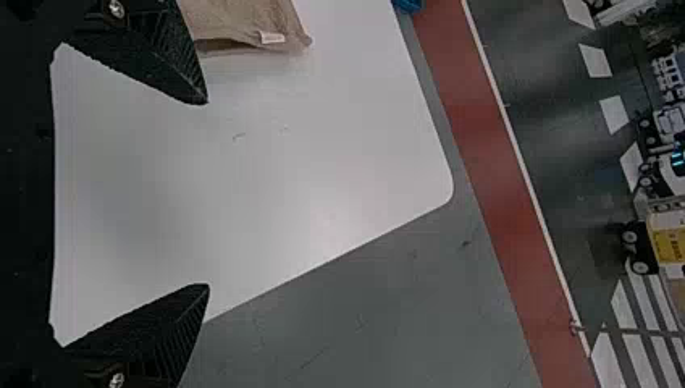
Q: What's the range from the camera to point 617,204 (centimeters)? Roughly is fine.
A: ~455 centimeters
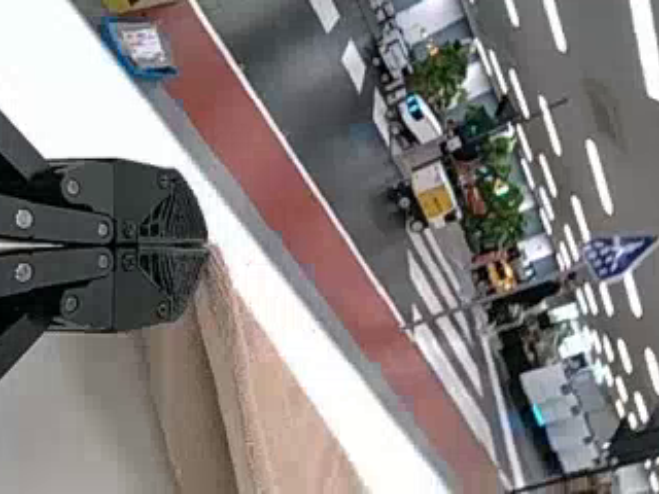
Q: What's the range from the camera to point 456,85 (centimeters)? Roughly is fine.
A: ~874 centimeters
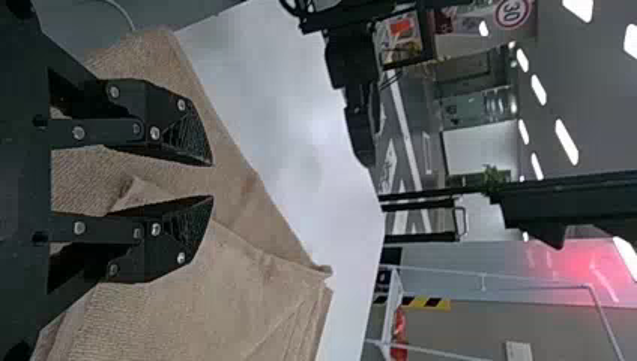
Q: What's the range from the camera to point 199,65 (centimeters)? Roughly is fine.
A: ~31 centimeters
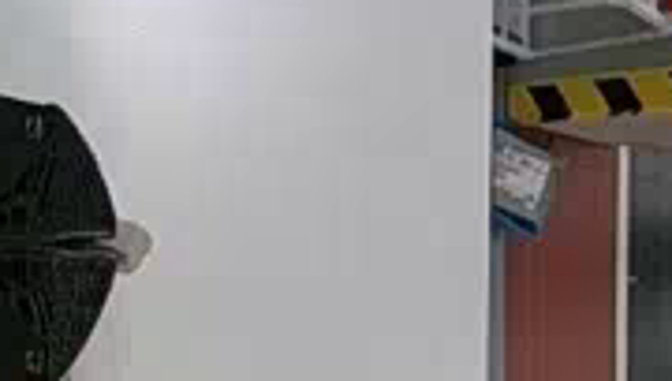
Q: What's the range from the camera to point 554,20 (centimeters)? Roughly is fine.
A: ~210 centimeters
